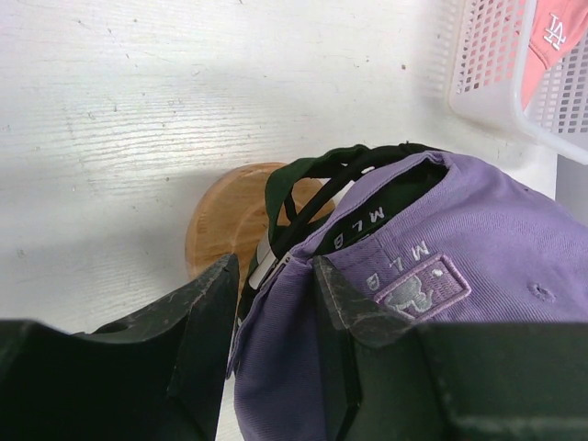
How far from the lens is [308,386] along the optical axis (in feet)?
0.477

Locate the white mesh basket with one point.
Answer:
[487,87]

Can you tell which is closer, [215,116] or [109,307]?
[109,307]

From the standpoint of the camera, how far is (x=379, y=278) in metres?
0.141

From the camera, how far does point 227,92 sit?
0.309m

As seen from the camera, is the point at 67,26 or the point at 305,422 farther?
the point at 67,26

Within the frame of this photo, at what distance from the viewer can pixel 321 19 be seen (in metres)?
0.348

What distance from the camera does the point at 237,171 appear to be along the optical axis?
0.314 metres

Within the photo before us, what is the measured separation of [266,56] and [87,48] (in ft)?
0.474

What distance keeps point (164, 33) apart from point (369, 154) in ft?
0.669

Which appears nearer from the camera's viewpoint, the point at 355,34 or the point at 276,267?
the point at 276,267

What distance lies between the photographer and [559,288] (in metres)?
0.129

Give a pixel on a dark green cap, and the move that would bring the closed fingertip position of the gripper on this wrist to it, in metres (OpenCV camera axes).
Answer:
(287,184), offset (0.005, -0.037, 0.035)

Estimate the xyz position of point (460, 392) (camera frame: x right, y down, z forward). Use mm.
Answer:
(15, 14, 31)

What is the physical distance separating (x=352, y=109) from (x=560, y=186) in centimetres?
52.7

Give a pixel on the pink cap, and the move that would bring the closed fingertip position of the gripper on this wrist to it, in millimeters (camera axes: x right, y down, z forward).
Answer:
(553, 35), offset (336, -251, 294)

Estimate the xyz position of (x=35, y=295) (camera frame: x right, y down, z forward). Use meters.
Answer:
(-0.180, 0.051, 0.255)

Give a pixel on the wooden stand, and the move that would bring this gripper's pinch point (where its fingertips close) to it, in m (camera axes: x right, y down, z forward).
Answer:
(221, 225), offset (-0.050, -0.015, 0.156)

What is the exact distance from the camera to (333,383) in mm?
80

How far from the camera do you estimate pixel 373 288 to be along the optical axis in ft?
0.459
